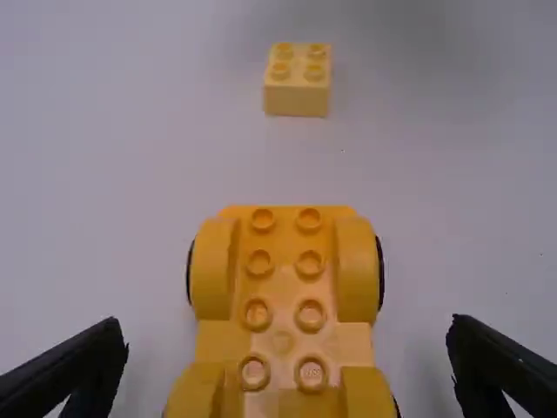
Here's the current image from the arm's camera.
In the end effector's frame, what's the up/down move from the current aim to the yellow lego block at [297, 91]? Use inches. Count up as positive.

2.1

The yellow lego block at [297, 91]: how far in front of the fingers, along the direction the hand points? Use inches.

4.0

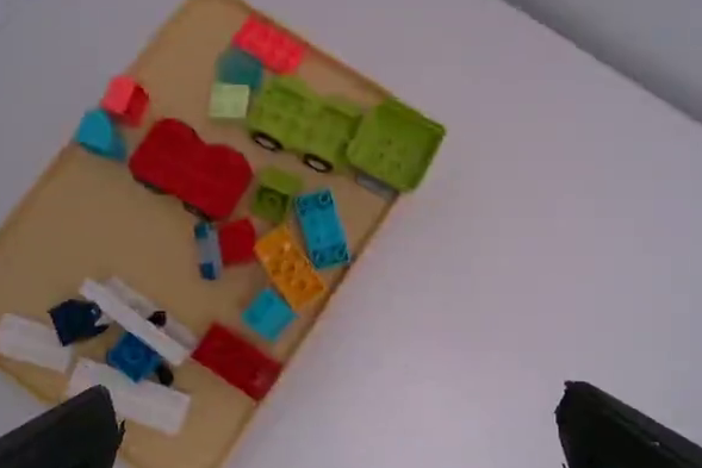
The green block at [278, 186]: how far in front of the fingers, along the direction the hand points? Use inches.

11.6

